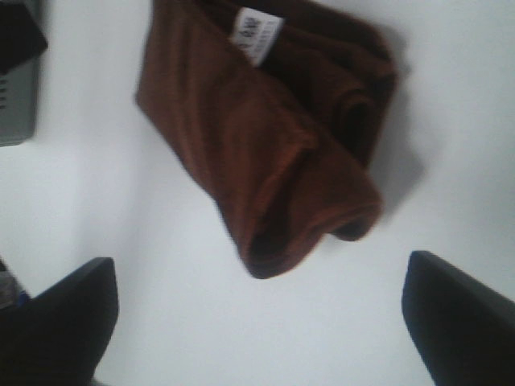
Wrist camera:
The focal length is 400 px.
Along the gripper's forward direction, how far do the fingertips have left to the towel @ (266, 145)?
The towel @ (266, 145): 6.5 cm.
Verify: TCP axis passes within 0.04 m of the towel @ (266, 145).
yes
